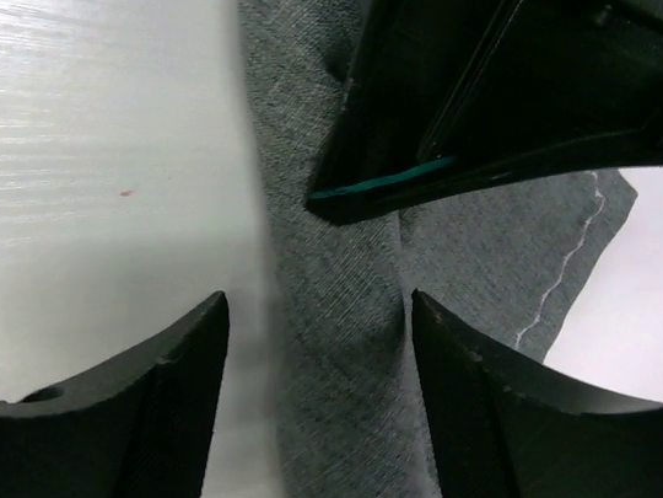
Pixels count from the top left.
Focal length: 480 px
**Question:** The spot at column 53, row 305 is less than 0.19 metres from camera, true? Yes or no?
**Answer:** Yes.

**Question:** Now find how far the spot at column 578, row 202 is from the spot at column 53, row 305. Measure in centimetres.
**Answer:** 22.6

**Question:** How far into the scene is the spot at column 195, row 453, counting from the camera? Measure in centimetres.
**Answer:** 11.0

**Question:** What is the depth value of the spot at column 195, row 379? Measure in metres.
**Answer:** 0.108

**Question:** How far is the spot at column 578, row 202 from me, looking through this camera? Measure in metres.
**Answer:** 0.234

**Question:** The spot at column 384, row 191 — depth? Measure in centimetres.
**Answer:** 12.1

